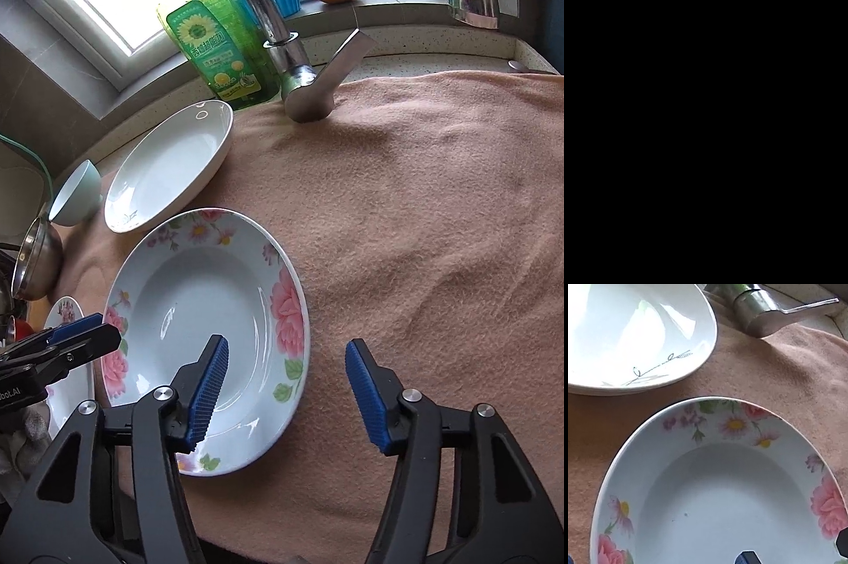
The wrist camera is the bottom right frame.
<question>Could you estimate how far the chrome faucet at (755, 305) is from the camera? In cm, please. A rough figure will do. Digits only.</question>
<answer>27</answer>
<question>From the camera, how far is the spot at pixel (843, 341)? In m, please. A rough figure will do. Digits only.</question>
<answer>0.41</answer>
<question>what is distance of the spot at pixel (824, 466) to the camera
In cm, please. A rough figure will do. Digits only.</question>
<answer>21</answer>
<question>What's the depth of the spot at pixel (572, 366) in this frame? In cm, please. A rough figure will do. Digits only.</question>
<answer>18</answer>
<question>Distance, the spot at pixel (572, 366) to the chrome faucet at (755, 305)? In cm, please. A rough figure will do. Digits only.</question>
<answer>17</answer>
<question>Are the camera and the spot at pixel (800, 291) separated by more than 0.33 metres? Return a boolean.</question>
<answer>true</answer>
